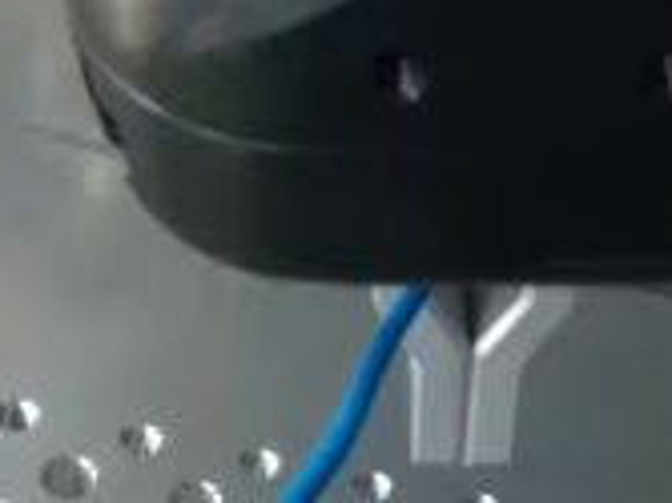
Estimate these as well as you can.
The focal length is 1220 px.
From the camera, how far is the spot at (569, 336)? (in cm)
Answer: 25.0 centimeters
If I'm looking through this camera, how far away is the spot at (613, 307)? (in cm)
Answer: 26.0 centimeters
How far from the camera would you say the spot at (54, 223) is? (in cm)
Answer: 22.9 centimeters
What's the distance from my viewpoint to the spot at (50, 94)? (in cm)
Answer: 25.3 centimeters
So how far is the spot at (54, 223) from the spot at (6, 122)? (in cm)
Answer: 2.8 centimeters
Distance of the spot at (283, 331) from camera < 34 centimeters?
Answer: yes
